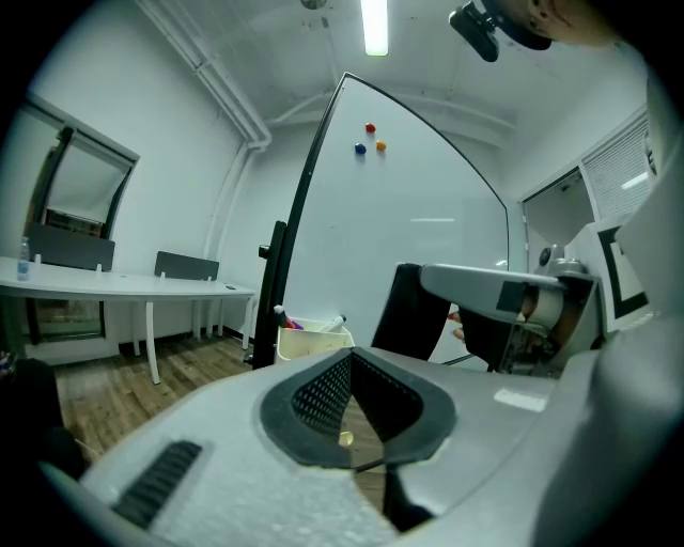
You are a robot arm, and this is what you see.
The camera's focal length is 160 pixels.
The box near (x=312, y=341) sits 10in from the camera.
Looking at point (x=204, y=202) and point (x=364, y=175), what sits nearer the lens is point (x=364, y=175).
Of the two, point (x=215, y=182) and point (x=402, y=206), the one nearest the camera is point (x=402, y=206).
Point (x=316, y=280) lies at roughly 12in from the camera.
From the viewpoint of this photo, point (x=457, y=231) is 19in away.
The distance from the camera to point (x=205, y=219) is 61in.
